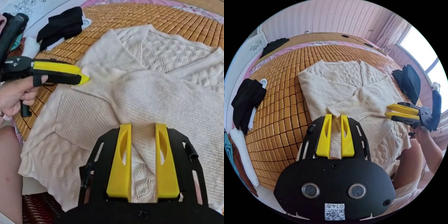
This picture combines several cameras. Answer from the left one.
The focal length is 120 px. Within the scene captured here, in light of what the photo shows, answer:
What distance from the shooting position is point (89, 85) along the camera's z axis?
0.918 ft

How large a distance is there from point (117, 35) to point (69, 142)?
35.1 cm

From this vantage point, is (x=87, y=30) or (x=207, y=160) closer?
(x=207, y=160)

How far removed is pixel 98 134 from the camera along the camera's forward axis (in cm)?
22.2

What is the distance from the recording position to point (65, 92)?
0.300 metres

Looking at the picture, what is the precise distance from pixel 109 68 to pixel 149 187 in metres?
0.278

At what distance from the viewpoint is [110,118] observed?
9.00 inches

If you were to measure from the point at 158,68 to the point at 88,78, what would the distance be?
0.580ft

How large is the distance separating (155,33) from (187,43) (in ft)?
0.389

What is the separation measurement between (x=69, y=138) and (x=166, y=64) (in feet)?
0.962

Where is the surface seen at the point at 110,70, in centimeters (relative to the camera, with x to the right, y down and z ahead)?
(-0.7, -10.4, 28.7)

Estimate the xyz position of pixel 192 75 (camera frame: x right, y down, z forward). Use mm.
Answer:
(191, -97, 232)

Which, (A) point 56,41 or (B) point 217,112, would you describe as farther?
(A) point 56,41

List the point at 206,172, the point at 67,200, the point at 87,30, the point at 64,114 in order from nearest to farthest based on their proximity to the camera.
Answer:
the point at 206,172 → the point at 67,200 → the point at 64,114 → the point at 87,30

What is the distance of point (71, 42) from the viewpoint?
481mm

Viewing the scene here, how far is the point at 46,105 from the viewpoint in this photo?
312mm

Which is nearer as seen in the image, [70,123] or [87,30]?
[70,123]

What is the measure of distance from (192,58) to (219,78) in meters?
0.096

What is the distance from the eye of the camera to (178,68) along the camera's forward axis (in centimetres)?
25.2

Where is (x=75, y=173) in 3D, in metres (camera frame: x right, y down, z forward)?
(-0.078, 0.118, 0.209)

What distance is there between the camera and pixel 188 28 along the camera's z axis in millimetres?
333

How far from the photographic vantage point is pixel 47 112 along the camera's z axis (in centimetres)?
30.0

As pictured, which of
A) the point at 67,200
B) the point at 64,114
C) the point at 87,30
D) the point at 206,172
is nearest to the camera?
the point at 206,172
